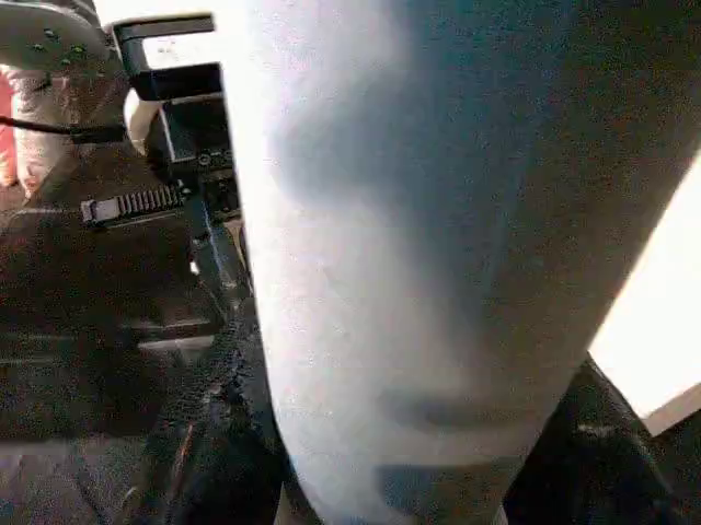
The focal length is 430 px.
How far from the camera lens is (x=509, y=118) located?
0.04 m

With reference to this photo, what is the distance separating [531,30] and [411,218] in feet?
0.07

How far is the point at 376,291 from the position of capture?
51 mm

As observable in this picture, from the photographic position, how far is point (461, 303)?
0.167 feet

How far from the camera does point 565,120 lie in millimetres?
40

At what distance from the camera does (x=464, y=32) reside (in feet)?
0.12

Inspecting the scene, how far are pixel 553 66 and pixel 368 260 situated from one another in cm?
2.6

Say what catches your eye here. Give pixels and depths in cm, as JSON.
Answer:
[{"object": "tube", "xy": [417, 251], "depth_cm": 4.8}]

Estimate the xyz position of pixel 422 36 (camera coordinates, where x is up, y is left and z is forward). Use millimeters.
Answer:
(20, -6, 38)

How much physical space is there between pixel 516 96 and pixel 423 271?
0.065ft

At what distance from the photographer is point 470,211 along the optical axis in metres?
0.04

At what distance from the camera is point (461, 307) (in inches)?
2.01

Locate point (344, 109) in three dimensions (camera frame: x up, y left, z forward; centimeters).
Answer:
(1.5, 0.1, 4.2)

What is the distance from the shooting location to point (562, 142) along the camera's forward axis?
0.135 feet
